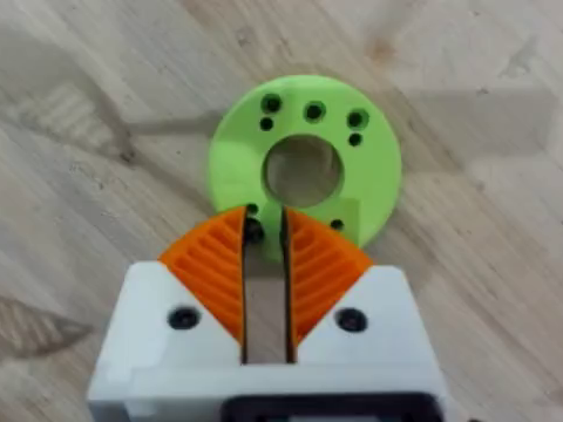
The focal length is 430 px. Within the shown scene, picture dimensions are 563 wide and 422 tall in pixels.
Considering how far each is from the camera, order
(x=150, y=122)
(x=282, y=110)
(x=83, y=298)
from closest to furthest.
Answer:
(x=282, y=110), (x=150, y=122), (x=83, y=298)

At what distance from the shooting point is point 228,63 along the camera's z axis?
205 millimetres

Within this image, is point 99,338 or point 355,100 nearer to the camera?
point 355,100

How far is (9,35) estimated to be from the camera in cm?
20.4

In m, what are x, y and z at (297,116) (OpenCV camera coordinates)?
(0.007, -0.041, 0.188)

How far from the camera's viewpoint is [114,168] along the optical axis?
21.7cm

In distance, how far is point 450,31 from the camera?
0.659 ft

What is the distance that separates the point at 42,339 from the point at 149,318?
0.478 feet

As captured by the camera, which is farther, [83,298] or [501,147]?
[83,298]

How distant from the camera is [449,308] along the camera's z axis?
230 millimetres

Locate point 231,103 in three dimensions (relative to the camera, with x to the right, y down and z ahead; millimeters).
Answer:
(-25, -53, 209)

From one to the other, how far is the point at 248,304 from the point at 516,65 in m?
0.175

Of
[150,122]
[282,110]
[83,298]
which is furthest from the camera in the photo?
[83,298]

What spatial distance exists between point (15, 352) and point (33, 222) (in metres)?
0.081

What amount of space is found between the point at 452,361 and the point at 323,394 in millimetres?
151

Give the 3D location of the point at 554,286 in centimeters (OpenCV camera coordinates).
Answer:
(13.8, 3.8, 22.7)

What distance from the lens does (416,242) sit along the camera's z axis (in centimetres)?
22.3

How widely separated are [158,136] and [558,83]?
19.1 cm

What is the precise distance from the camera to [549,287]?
227mm

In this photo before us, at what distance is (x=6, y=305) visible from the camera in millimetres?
236

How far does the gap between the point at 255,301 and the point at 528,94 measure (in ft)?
0.551

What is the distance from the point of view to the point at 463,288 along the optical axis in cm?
22.8
